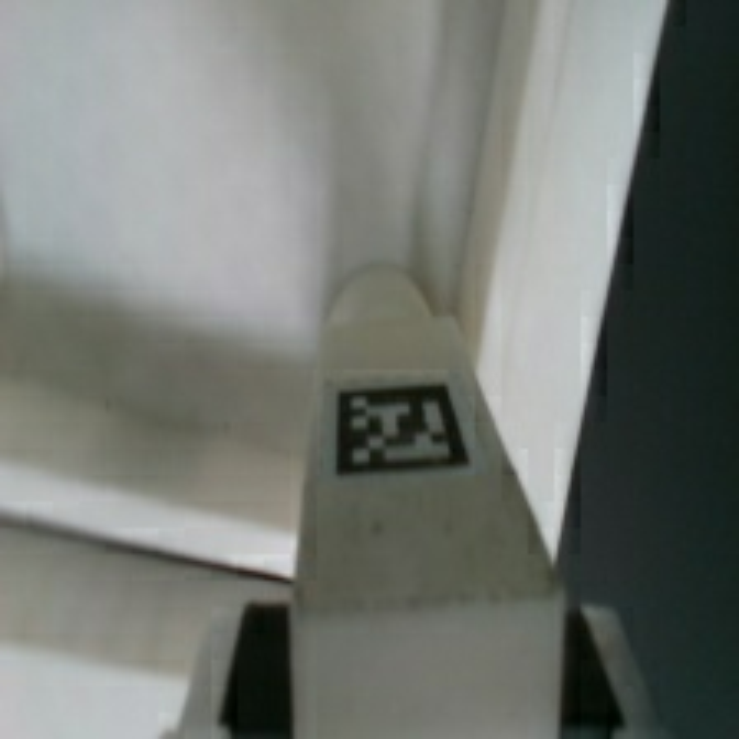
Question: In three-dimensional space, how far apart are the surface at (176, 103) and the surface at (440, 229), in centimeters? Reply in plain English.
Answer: About 7.1 cm, straight-line.

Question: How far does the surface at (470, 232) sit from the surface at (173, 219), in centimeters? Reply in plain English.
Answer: It comes to 8.0 cm.

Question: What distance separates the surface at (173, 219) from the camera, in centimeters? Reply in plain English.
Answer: It's 13.7 cm away.

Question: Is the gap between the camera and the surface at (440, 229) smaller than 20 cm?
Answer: Yes.

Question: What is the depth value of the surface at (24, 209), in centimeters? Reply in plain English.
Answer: Looks like 13.3 cm.

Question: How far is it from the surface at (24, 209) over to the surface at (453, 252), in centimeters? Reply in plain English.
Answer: Approximately 11.2 cm.

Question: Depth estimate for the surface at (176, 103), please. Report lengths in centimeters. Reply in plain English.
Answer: Roughly 13.3 cm.

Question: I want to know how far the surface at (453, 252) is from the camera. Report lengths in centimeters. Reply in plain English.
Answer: Close to 14.6 cm.

